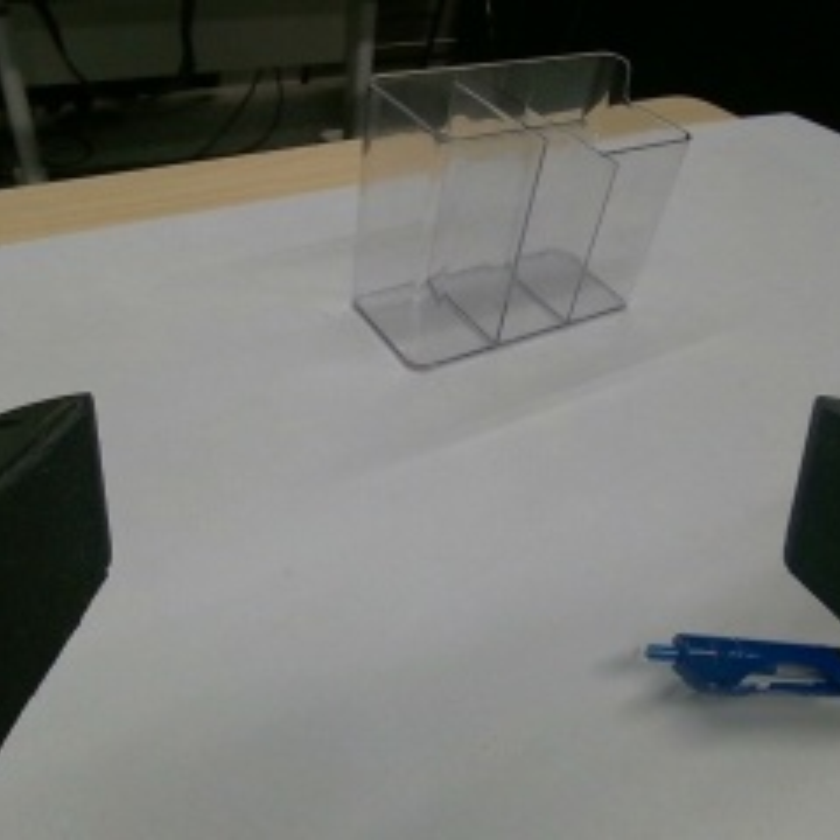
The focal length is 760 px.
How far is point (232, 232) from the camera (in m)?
0.390
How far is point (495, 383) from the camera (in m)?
0.321
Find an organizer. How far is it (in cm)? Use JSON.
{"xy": [519, 166], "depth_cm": 27.3}
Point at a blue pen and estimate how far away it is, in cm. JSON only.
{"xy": [726, 666], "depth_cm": 21.7}
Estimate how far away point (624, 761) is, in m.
0.208
